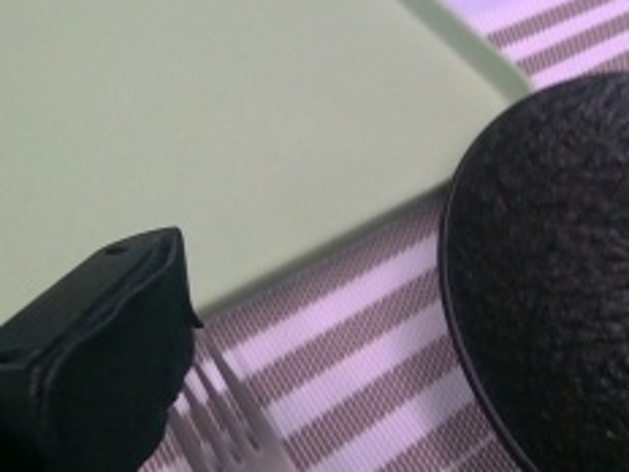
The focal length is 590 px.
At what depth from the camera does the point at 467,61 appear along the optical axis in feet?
0.87

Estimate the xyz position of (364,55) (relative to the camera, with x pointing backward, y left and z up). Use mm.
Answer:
(-270, -24, 84)

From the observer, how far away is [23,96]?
25.5 centimetres

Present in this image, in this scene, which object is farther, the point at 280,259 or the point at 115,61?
the point at 115,61

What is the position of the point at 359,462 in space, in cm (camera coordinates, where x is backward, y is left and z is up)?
(-17.4, -1.4, -6.6)

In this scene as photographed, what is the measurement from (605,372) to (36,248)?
0.19 metres

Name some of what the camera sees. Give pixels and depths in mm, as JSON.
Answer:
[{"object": "plate", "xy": [614, 267], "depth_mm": 198}]

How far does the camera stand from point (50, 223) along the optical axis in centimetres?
22.1

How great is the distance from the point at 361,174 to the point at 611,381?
0.12 m

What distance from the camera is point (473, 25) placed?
0.946ft

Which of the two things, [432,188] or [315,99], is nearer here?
[432,188]

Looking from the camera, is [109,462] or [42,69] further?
[42,69]

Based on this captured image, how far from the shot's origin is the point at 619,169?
22.0cm

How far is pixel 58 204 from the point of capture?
226 millimetres

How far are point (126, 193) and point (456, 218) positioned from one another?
0.12m

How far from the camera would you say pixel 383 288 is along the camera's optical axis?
20.6 centimetres

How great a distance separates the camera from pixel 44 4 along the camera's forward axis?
0.949 ft

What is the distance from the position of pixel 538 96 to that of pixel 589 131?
26mm
